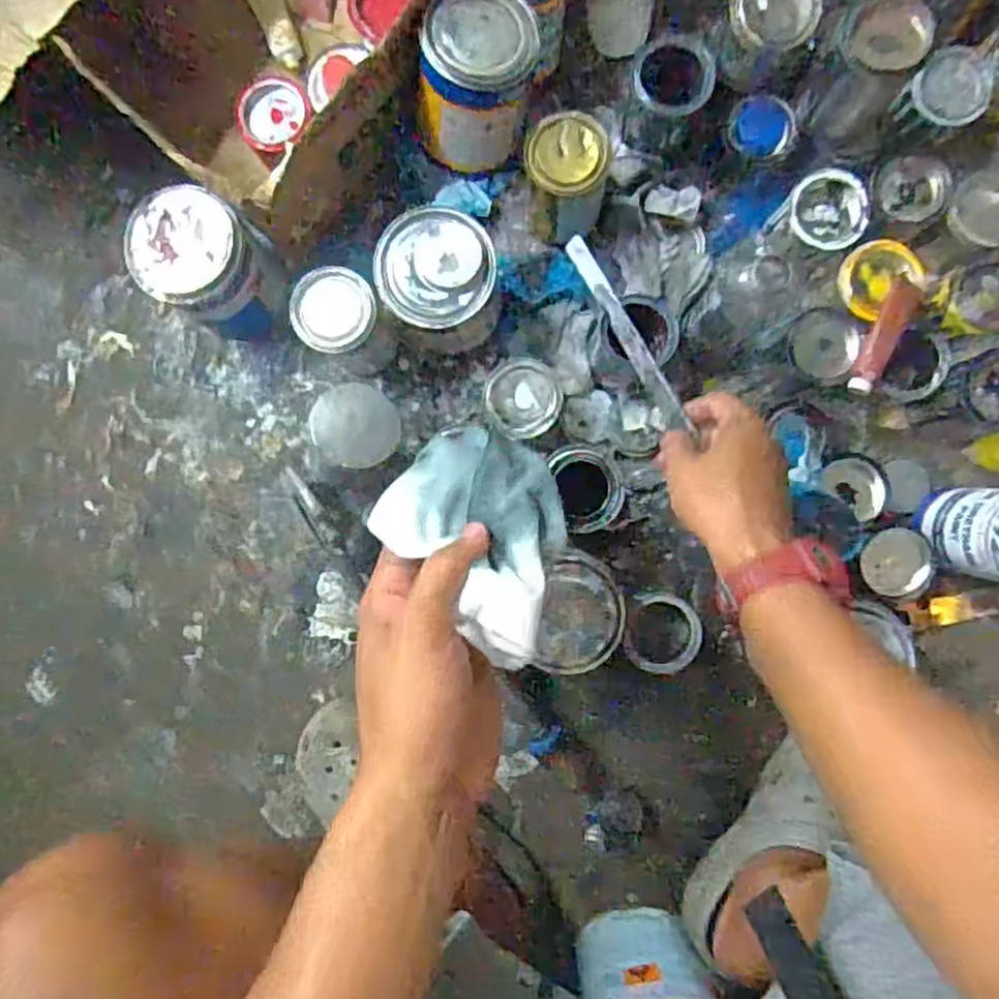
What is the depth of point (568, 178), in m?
0.633
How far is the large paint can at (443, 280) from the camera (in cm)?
67.4
